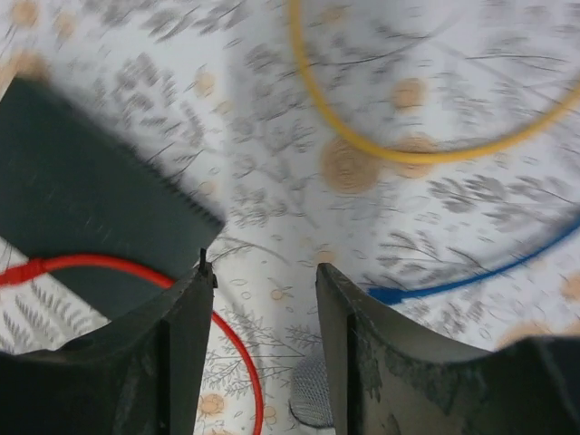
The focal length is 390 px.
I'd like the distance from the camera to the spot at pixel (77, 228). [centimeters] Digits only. 24.7
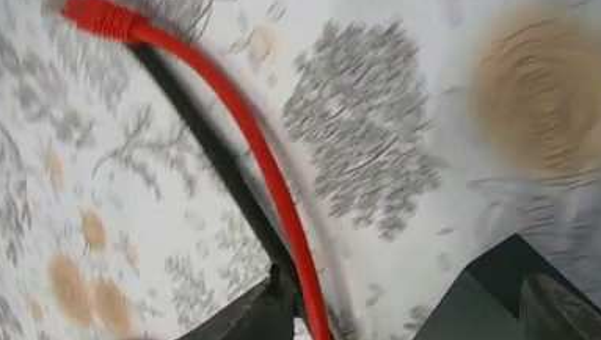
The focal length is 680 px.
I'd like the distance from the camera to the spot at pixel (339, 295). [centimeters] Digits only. 22.2
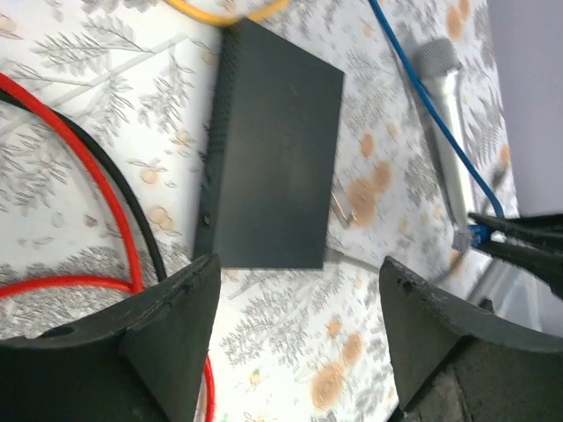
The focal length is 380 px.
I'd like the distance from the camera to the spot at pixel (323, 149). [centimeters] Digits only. 28.8
